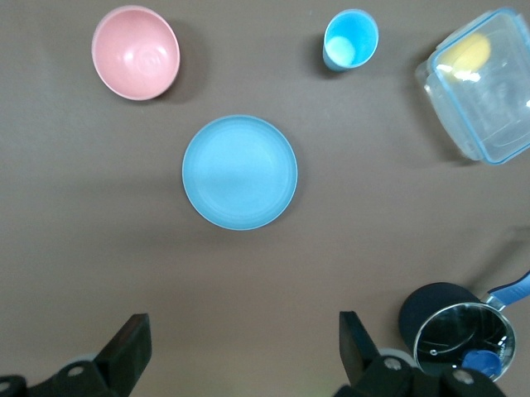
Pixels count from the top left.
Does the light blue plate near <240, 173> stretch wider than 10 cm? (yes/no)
yes
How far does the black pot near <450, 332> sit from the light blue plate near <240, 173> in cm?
47.8 cm
